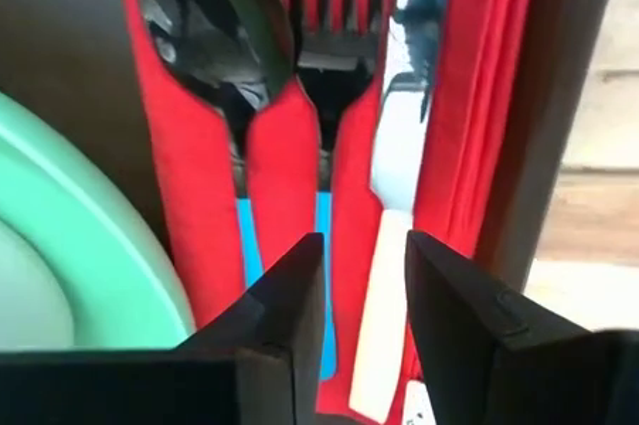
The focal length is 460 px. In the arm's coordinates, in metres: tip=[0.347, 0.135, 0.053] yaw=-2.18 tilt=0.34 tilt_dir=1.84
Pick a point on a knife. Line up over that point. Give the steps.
Knife: at (403, 115)
Where the gripper would land: (388, 145)
Gap right in the picture ≈ 0.003 m
Gap up in the picture ≈ 0.011 m
Picture right, in the arm's axes = (cos(yaw), sin(yaw)) = (cos(-2.18), sin(-2.18)) = (-0.572, -0.820)
Picture up, in the arm's axes = (-sin(yaw), cos(yaw)) = (0.820, -0.572)
Move = gap right * picture right + gap up * picture up = 0.003 * (-0.572, -0.820) + 0.011 * (0.820, -0.572) = (0.007, -0.009) m
Goal = tip + move = (0.347, 0.135) + (0.007, -0.009) = (0.354, 0.126) m
Distance to move = sqrt(0.007^2 + (-0.009)^2) = 0.011 m
Lined up before the move (within 0.02 m)? 0.011 < 0.02, so yes
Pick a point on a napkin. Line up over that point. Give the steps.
Napkin: at (269, 200)
Where the gripper would land: (388, 145)
Gap right in the picture ≈ -0.040 m
Gap up in the picture ≈ -0.025 m
Picture right, in the arm's axes = (cos(yaw), sin(yaw)) = (cos(-2.18), sin(-2.18)) = (-0.572, -0.820)
Picture up, in the arm's axes = (-sin(yaw), cos(yaw)) = (0.820, -0.572)
Move = gap right * picture right + gap up * picture up = -0.040 * (-0.572, -0.820) + (-0.025) * (0.820, -0.572) = (0.002, 0.047) m
Goal = tip + move = (0.347, 0.135) + (0.002, 0.047) = (0.349, 0.182) m
Distance to move = sqrt(0.002^2 + 0.047^2) = 0.047 m
Lined up before the move (within 0.02 m)? 0.047 >= 0.02, so no
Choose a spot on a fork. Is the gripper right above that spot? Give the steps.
Fork: at (339, 0)
Where the gripper would land: (388, 145)
Gap right in the picture ≈ -0.018 m
Gap up in the picture ≈ 0.043 m
Picture right, in the arm's axes = (cos(yaw), sin(yaw)) = (cos(-2.18), sin(-2.18)) = (-0.572, -0.820)
Picture up, in the arm's axes = (-sin(yaw), cos(yaw)) = (0.820, -0.572)
Move = gap right * picture right + gap up * picture up = -0.018 * (-0.572, -0.820) + 0.043 * (0.820, -0.572) = (0.046, -0.010) m
Goal = tip + move = (0.347, 0.135) + (0.046, -0.010) = (0.393, 0.125) m
Distance to move = sqrt(0.046^2 + (-0.010)^2) = 0.047 m
Lined up (within 0.02 m)? 0.047 >= 0.02, so no
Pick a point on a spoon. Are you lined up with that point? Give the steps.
Spoon: at (204, 14)
Where the gripper would land: (388, 145)
Gap right in the picture ≈ -0.055 m
Gap up in the picture ≈ 0.039 m
Picture right, in the arm's axes = (cos(yaw), sin(yaw)) = (cos(-2.18), sin(-2.18)) = (-0.572, -0.820)
Picture up, in the arm's axes = (-sin(yaw), cos(yaw)) = (0.820, -0.572)
Move = gap right * picture right + gap up * picture up = -0.055 * (-0.572, -0.820) + 0.039 * (0.820, -0.572) = (0.063, 0.023) m
Goal = tip + move = (0.347, 0.135) + (0.063, 0.023) = (0.410, 0.158) m
Distance to move = sqrt(0.063^2 + 0.023^2) = 0.067 m
Lined up (within 0.02 m)? 0.067 >= 0.02, so no
